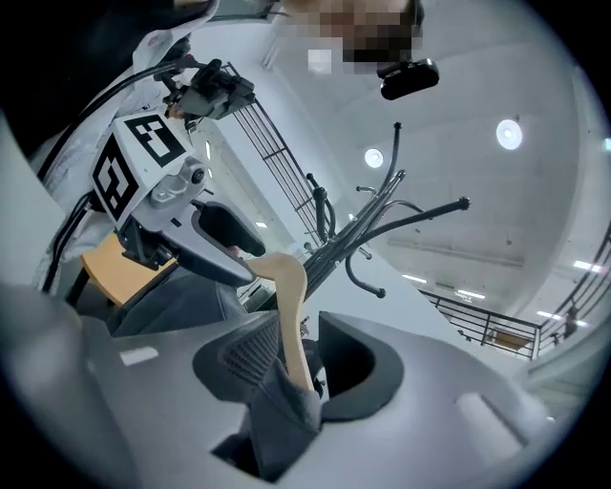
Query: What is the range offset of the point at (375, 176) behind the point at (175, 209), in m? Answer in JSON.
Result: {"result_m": 4.01}
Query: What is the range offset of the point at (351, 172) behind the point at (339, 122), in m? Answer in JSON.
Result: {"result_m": 0.93}
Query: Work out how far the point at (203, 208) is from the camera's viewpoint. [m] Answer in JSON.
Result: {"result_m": 0.14}
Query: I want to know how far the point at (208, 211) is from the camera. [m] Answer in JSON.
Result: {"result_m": 0.15}
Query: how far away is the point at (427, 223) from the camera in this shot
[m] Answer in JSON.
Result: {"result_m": 4.04}
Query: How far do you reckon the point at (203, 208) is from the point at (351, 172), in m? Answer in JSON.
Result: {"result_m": 5.10}
